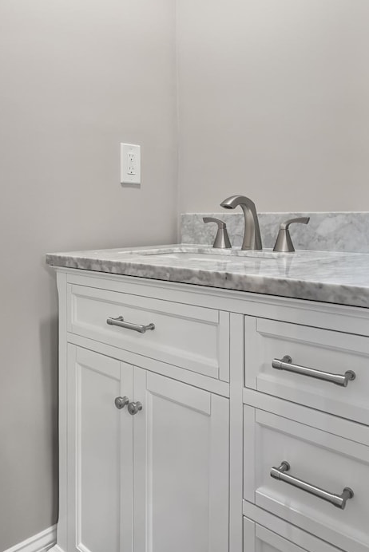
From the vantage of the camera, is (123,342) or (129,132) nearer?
(123,342)

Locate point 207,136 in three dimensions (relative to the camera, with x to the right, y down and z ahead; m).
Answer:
(0.07, -0.45, 1.50)

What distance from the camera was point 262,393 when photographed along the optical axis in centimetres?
75

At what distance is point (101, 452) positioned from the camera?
42.6 inches

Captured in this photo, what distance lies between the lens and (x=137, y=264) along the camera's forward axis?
0.91 metres

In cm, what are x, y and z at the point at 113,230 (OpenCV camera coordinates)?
(-21, -14, 141)

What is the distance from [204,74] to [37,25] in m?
0.54

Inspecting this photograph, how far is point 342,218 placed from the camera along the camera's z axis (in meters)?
1.18

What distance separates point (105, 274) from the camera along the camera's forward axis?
103cm

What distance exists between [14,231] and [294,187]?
2.43 feet

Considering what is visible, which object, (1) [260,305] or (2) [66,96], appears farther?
(2) [66,96]

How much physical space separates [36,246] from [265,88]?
0.77 metres

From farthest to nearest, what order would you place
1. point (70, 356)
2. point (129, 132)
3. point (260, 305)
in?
point (129, 132)
point (70, 356)
point (260, 305)

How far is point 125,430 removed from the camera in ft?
3.29

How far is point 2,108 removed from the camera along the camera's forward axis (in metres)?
1.12

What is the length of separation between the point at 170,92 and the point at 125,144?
29 cm

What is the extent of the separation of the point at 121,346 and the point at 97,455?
280 millimetres

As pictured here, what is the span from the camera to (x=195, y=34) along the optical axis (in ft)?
4.96

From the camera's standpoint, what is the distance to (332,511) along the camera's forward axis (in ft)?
2.23

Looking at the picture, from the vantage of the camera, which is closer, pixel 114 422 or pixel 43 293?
pixel 114 422

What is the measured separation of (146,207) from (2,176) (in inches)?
19.3

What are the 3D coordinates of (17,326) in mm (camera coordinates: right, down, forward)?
(-422, 128, 1199)

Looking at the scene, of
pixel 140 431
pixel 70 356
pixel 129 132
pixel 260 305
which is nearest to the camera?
pixel 260 305
